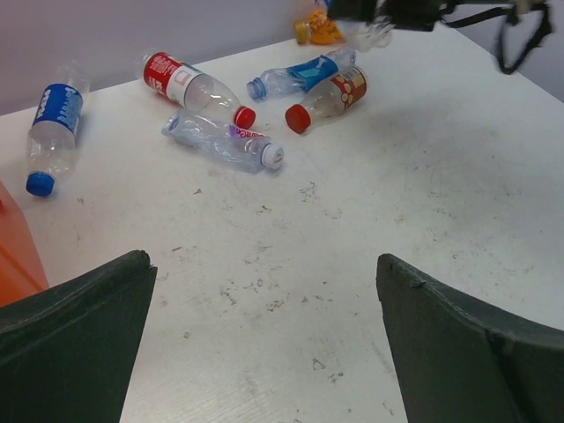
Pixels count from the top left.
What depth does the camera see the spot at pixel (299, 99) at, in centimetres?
Approx. 64.7 centimetres
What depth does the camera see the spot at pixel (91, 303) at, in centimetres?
Approx. 9.9 centimetres
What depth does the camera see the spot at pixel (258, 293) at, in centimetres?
Approx. 43.8 centimetres
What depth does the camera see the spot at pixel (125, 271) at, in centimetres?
Approx. 12.1 centimetres
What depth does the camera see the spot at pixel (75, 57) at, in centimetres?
Approx. 59.3 centimetres
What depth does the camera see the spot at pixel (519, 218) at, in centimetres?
Approx. 52.2 centimetres
